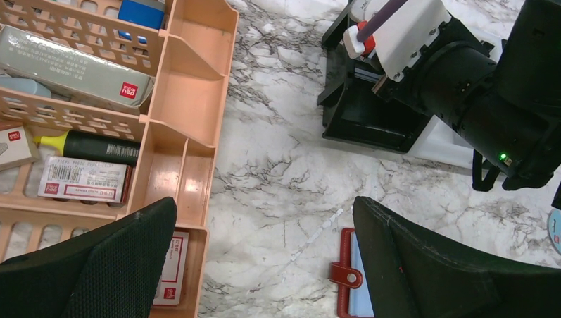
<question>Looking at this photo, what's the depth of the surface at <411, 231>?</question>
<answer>9.6 centimeters</answer>
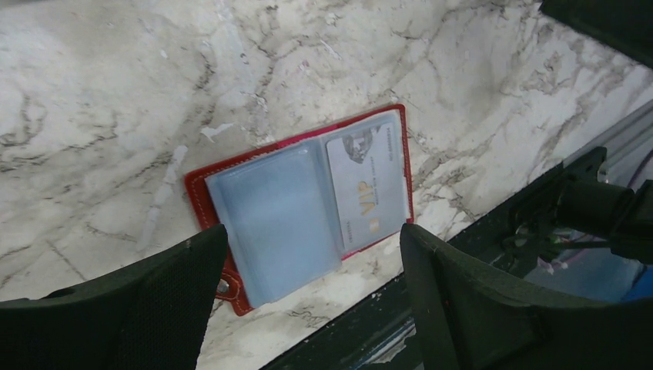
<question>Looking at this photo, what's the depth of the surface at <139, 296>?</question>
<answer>7.9 centimeters</answer>
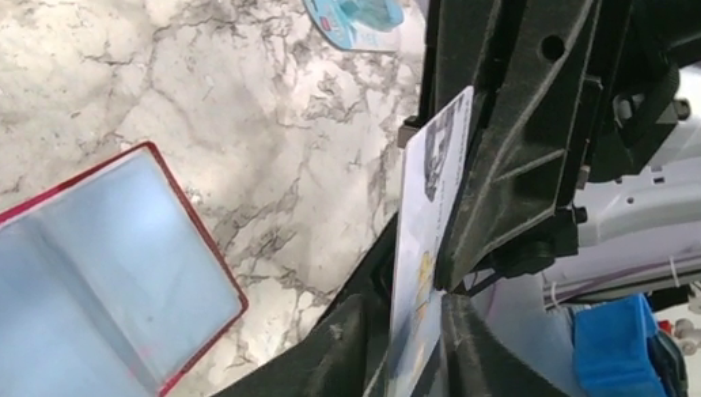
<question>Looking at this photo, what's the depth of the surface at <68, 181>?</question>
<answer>27.5 centimeters</answer>
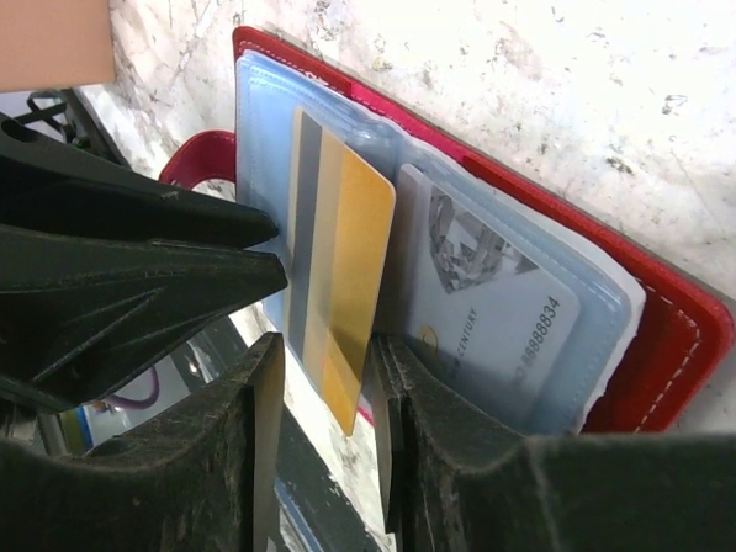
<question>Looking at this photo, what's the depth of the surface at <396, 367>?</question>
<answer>11.4 centimeters</answer>
